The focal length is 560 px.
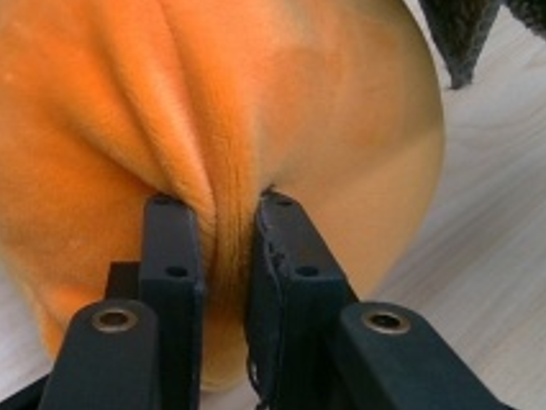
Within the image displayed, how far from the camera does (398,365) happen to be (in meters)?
0.067

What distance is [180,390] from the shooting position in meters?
0.080

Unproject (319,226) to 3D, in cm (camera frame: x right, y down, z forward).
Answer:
(0.9, 0.5, 12.5)

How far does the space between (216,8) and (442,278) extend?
14.2cm

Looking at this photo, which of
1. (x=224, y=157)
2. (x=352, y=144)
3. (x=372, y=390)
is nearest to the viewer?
(x=372, y=390)

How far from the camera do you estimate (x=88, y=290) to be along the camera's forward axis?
4.27 inches

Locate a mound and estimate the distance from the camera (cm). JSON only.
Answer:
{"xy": [180, 93], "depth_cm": 9.1}

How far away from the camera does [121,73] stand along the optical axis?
0.303 ft

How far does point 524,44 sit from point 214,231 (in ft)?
0.919

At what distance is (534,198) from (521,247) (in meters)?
0.029

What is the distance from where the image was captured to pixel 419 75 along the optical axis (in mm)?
136

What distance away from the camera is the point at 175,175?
0.305 ft

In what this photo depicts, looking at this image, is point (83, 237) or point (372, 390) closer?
point (372, 390)

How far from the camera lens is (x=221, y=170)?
0.309 feet

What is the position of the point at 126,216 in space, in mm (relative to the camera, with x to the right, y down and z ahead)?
(-27, 2, 102)

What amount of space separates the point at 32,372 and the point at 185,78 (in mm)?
112

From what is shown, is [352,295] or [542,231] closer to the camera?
[352,295]

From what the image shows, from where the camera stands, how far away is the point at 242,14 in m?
0.101
